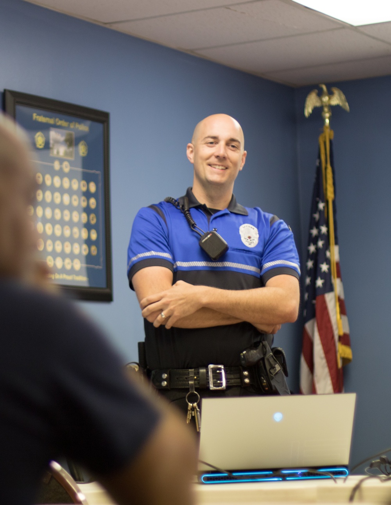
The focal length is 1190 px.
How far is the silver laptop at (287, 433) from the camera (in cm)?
271.6
